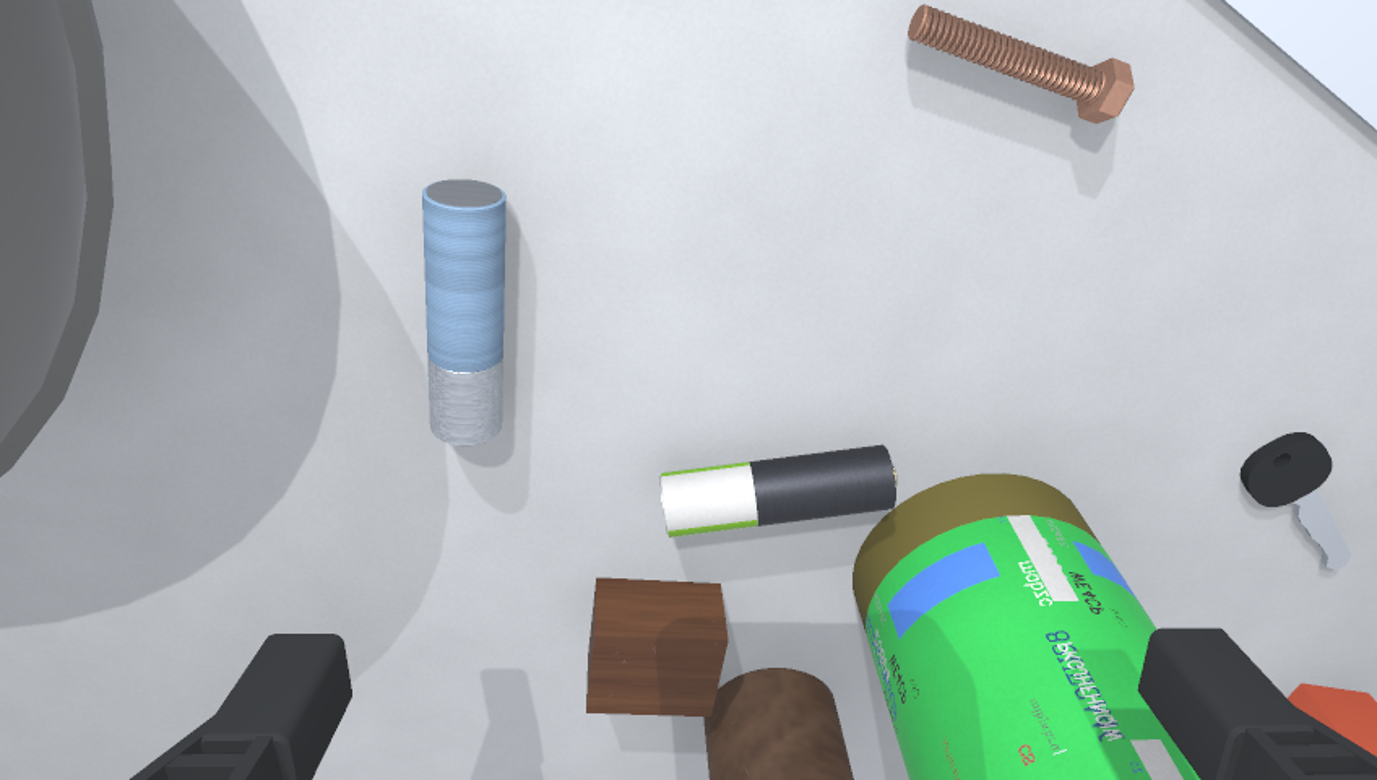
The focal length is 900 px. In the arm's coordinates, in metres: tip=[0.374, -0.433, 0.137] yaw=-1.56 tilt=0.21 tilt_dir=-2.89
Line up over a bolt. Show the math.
Bolt: at (1028, 62)
Spot straight below the gripper: (702, 359)
Gap right in the picture ≈ 0.054 m
Gap up in the picture ≈ 0.060 m
Picture right, in the arm's axes = (cos(yaw), sin(yaw)) = (cos(-1.56), sin(-1.56)) = (0.011, -1.000)
Picture up, in the arm's axes = (-sin(yaw), cos(yaw)) = (1.000, 0.011)
Move = gap right × picture right + gap up × picture up = 0.054 × (0.011, -1.000) + 0.060 × (1.000, 0.011) = (0.061, -0.053) m
New position = tip + move = (0.374, -0.433) + (0.061, -0.053) = (0.435, -0.486) m
Distance to move = √(0.061² + (-0.053)²) = 0.081 m
Lined up before the move (within 0.02 m)? 0.081 ≥ 0.02, so no
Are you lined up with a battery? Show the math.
Battery: at (778, 491)
Spot straight below the gripper: (702, 359)
Gap right in the picture ≈ 0.016 m
Gap up in the picture ≈ -0.025 m
Picture right, in the arm's axes = (cos(yaw), sin(yaw)) = (cos(-1.56), sin(-1.56)) = (0.011, -1.000)
Picture up, in the arm's axes = (-sin(yaw), cos(yaw)) = (1.000, 0.011)
Move = gap right × picture right + gap up × picture up = 0.016 × (0.011, -1.000) + (-0.025) × (1.000, 0.011) = (-0.025, -0.016) m
New position = tip + move = (0.374, -0.433) + (-0.025, -0.016) = (0.349, -0.449) m
Distance to move = √((-0.025)² + (-0.016)²) = 0.030 m
Lined up (within 0.02 m)? 0.030 ≥ 0.02, so no
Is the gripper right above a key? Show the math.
Key: at (1298, 486)
Spot straight below the gripper: (702, 359)
Gap right in the picture ≈ 0.142 m
Gap up in the picture ≈ -0.038 m
Picture right, in the arm's axes = (cos(yaw), sin(yaw)) = (cos(-1.56), sin(-1.56)) = (0.011, -1.000)
Picture up, in the arm's axes = (-sin(yaw), cos(yaw)) = (1.000, 0.011)
Move = gap right × picture right + gap up × picture up = 0.142 × (0.011, -1.000) + (-0.038) × (1.000, 0.011) = (-0.036, -0.142) m
New position = tip + move = (0.374, -0.433) + (-0.036, -0.142) = (0.338, -0.575) m
Distance to move = √((-0.036)² + (-0.142)²) = 0.146 m
Lined up (within 0.02 m)? 0.146 ≥ 0.02, so no
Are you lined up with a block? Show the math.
Block: at (655, 647)
Spot straight below the gripper: (702, 359)
Gap right in the picture ≈ -0.012 m
Gap up in the picture ≈ -0.066 m
Picture right, in the arm's axes = (cos(yaw), sin(yaw)) = (cos(-1.56), sin(-1.56)) = (0.011, -1.000)
Picture up, in the arm's axes = (-sin(yaw), cos(yaw)) = (1.000, 0.011)
Move = gap right × picture right + gap up × picture up = -0.012 × (0.011, -1.000) + (-0.066) × (1.000, 0.011) = (-0.066, 0.011) m
New position = tip + move = (0.374, -0.433) + (-0.066, 0.011) = (0.308, -0.422) m
Distance to move = √((-0.066)² + 0.011²) = 0.067 m
Lined up (within 0.02 m)? 0.067 ≥ 0.02, so no
